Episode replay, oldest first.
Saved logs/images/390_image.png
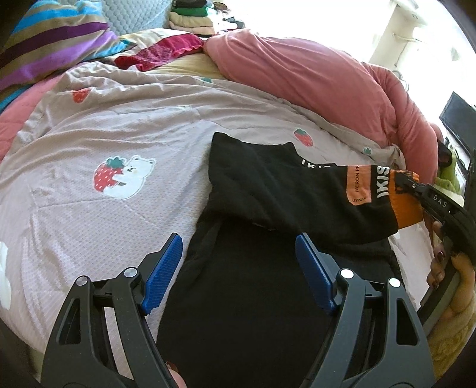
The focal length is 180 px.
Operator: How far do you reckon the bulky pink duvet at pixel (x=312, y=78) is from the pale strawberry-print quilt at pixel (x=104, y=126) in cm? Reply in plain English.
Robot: They're about 55.1 cm apart.
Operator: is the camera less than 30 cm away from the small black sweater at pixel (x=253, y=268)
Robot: yes
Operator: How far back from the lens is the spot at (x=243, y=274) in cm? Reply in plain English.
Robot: 17.8 cm or so.
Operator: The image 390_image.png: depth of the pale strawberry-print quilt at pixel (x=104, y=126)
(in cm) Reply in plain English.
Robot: About 25.9 cm from the camera.
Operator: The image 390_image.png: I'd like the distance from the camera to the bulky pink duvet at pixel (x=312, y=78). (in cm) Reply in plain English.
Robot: Around 44.1 cm.
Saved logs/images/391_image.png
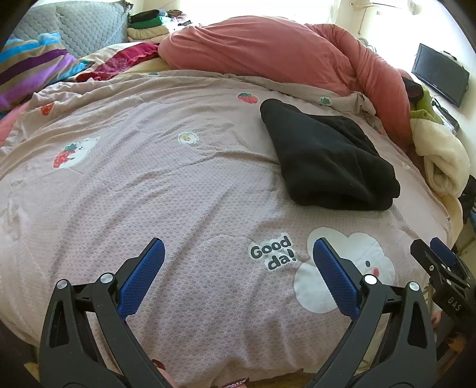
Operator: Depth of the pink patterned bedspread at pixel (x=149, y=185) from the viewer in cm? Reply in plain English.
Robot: The pink patterned bedspread at pixel (x=149, y=185) sits about 19.4 cm away.
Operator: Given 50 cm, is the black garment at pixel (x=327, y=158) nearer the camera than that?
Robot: yes
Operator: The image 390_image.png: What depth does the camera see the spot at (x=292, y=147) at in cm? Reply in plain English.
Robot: Its depth is about 36.2 cm.
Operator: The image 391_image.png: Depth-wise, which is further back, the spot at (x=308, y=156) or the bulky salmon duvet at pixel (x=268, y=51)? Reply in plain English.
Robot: My answer is the bulky salmon duvet at pixel (x=268, y=51).
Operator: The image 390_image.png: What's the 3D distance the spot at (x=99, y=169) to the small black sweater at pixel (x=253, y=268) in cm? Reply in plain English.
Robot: It comes to 25.7 cm.
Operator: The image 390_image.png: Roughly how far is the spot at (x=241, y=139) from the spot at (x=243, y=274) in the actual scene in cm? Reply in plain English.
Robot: About 26.0 cm.
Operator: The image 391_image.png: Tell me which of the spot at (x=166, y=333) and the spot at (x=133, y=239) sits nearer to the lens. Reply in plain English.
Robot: The spot at (x=166, y=333).
